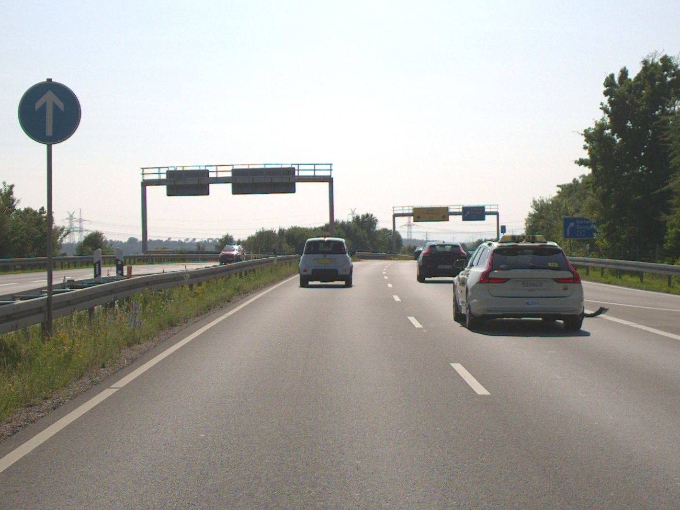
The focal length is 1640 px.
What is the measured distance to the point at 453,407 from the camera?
14.5m

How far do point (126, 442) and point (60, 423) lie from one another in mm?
1268

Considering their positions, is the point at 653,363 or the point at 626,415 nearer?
the point at 626,415

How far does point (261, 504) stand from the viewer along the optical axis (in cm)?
932

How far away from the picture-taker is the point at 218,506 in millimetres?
9108

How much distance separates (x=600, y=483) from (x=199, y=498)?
2.52 meters

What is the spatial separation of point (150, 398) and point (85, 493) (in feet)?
17.9

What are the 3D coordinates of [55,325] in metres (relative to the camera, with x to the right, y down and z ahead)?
(-3.80, 0.93, 21.93)

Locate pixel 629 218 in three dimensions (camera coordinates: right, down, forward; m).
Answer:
(12.47, -1.58, 70.65)

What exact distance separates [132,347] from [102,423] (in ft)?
27.7

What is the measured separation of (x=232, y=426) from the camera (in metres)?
12.8

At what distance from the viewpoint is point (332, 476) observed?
10267mm

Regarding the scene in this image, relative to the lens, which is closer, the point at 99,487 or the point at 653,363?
the point at 99,487

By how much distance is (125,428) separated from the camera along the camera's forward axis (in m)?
12.6

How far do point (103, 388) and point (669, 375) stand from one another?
612cm

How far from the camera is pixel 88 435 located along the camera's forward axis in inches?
483

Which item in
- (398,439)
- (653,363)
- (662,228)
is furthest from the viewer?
(662,228)

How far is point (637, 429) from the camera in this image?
12959mm

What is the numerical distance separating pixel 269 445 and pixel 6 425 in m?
2.55

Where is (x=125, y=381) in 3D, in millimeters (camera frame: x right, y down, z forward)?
(-2175, 1277, 16650)

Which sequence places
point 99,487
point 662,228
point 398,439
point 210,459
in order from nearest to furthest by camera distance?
point 99,487 < point 210,459 < point 398,439 < point 662,228

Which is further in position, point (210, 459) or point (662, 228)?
point (662, 228)

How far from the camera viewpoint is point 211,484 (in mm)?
9885
